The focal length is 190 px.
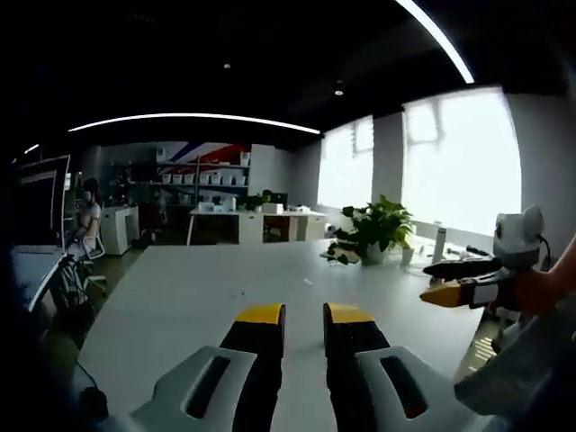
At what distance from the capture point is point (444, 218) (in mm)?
1894

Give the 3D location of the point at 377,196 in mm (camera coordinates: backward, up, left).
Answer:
(-2840, 351, -1228)

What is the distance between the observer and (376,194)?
112.35 inches

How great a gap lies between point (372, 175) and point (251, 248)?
252.7 centimetres

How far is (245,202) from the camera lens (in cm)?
316.0

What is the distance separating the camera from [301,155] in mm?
5143

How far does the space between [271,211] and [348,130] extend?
2282mm

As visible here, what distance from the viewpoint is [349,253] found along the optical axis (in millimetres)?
967

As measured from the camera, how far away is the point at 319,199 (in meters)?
4.373

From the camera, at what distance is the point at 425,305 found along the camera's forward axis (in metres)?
0.484

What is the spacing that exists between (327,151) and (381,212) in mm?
3635

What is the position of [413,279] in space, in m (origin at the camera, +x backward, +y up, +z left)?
(-0.709, -0.271, -0.505)

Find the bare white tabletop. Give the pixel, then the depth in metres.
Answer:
(180,297), 0.453 metres

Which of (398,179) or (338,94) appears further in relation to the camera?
(338,94)

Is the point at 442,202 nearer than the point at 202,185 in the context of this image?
Yes

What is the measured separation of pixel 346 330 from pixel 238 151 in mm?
5029

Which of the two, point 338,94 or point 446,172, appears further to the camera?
point 338,94

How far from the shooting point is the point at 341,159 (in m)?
3.727
